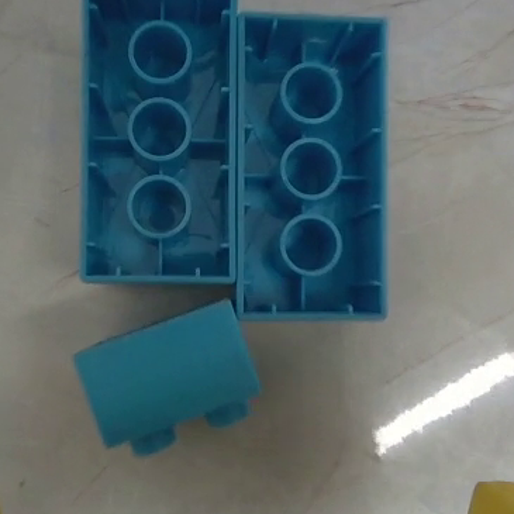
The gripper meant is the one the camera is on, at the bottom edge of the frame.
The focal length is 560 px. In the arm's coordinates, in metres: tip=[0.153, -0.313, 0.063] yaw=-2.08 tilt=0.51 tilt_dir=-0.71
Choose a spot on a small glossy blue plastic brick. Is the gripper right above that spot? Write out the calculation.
Small glossy blue plastic brick: at (159, 30)
Where the gripper would land: (211, 453)
Gap right in the picture ≈ -0.013 m
Gap up in the picture ≈ 0.093 m
Picture right, in the arm's axes = (cos(yaw), sin(yaw)) = (cos(-2.08), sin(-2.08)) = (-0.487, -0.873)
Picture up, in the arm's axes = (-sin(yaw), cos(yaw)) = (0.873, -0.487)
Move = gap right × picture right + gap up × picture up = -0.013 × (-0.487, -0.873) + 0.093 × (0.873, -0.487) = (0.088, -0.034) m
New position = tip + move = (0.153, -0.313) + (0.088, -0.034) = (0.241, -0.347) m
Length of the move = √(0.088² + (-0.034)²) = 0.094 m
Lined up (within 0.02 m)? 0.094 ≥ 0.02, so no
